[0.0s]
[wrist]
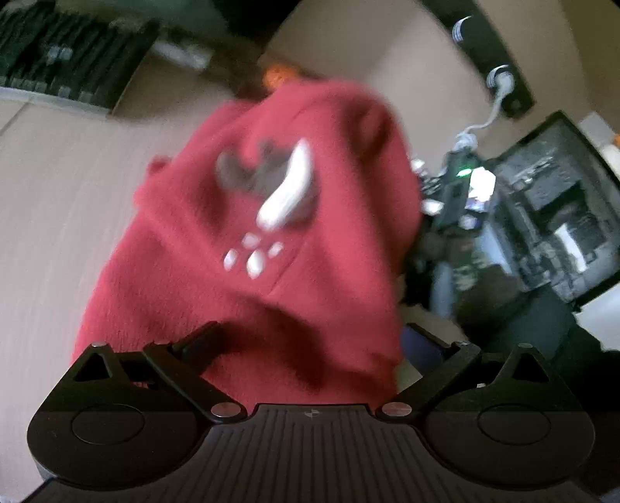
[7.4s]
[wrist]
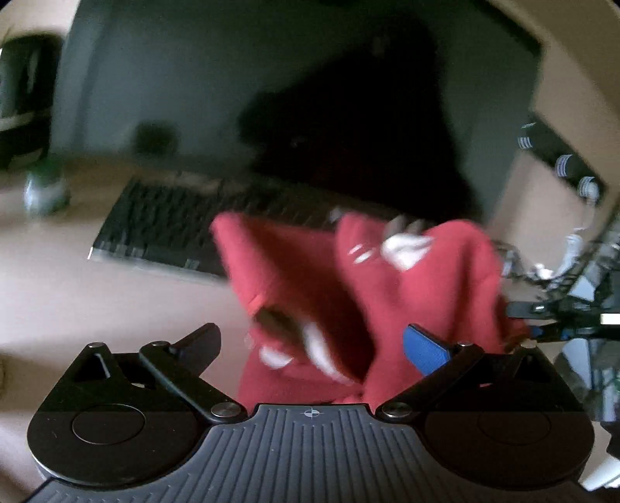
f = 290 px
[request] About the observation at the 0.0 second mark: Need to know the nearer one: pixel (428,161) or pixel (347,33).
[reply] pixel (347,33)
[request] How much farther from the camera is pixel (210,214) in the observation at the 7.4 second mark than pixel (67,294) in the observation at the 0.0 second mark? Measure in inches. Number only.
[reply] 8.2
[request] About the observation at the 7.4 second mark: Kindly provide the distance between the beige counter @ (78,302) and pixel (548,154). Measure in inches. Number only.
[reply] 32.8
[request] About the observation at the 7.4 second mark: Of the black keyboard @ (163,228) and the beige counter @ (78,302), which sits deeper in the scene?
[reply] black keyboard
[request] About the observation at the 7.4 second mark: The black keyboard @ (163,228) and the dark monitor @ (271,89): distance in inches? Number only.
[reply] 8.2
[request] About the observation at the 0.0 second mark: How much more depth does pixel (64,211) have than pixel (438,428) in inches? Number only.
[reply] 4.3
